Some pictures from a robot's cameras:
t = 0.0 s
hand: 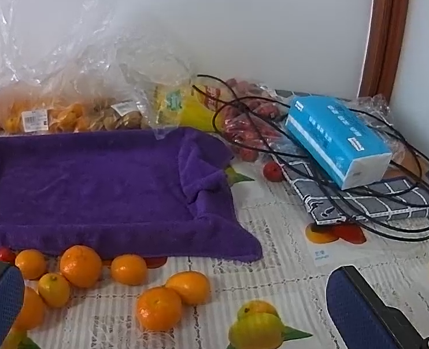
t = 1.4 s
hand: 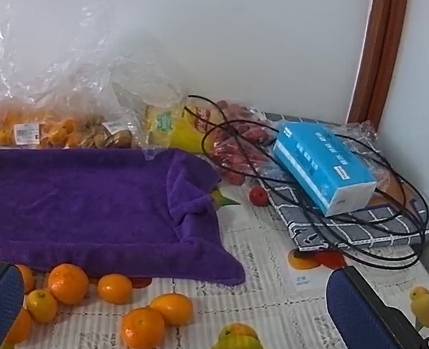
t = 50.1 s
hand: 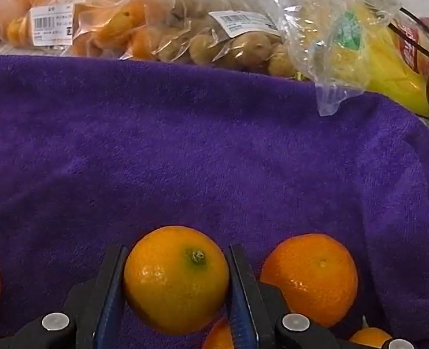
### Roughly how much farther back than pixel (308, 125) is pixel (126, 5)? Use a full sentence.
Pixel (126, 5) is more remote from the camera than pixel (308, 125) by 0.039 m.

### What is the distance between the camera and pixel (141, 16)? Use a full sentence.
Relative to the camera, pixel (141, 16) sits at a depth of 0.260 m.

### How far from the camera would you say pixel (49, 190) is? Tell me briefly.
From the lens, pixel (49, 190) is about 0.178 m away.

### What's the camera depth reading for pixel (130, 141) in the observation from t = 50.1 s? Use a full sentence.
Pixel (130, 141) in the observation from t = 50.1 s has a depth from the camera of 0.209 m.

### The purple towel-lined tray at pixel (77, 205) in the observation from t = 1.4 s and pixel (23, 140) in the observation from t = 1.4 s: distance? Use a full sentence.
The purple towel-lined tray at pixel (77, 205) in the observation from t = 1.4 s and pixel (23, 140) in the observation from t = 1.4 s are 0.199 m apart.

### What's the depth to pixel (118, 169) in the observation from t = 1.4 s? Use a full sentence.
The camera is separated from pixel (118, 169) in the observation from t = 1.4 s by 0.528 m.

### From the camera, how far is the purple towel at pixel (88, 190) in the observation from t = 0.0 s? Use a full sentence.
The range from the camera to the purple towel at pixel (88, 190) in the observation from t = 0.0 s is 0.450 m.

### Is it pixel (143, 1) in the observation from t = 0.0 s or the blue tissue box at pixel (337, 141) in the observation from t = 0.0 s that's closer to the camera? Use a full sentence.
Depth-wise, of pixel (143, 1) in the observation from t = 0.0 s and the blue tissue box at pixel (337, 141) in the observation from t = 0.0 s, the nearer is the blue tissue box at pixel (337, 141) in the observation from t = 0.0 s.

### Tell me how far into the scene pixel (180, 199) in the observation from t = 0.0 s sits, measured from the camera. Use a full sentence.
Seen from the camera, pixel (180, 199) in the observation from t = 0.0 s lies at a depth of 0.445 m.

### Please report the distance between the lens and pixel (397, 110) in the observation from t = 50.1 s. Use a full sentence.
Pixel (397, 110) in the observation from t = 50.1 s has a depth from the camera of 0.192 m.

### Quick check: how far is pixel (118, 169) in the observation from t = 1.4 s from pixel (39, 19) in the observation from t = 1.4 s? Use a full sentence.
Between pixel (118, 169) in the observation from t = 1.4 s and pixel (39, 19) in the observation from t = 1.4 s, the distance is 0.257 m.

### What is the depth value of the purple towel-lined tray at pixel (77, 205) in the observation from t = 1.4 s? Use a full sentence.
Along the camera's viewing axis, the purple towel-lined tray at pixel (77, 205) in the observation from t = 1.4 s is 0.456 m out.

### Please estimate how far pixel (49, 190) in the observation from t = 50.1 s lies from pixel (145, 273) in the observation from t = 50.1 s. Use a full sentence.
Pixel (49, 190) in the observation from t = 50.1 s and pixel (145, 273) in the observation from t = 50.1 s are 0.109 m apart.

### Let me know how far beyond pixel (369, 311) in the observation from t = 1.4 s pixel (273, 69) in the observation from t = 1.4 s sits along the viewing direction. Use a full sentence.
Relative to pixel (369, 311) in the observation from t = 1.4 s, pixel (273, 69) in the observation from t = 1.4 s is further back by 0.590 m.

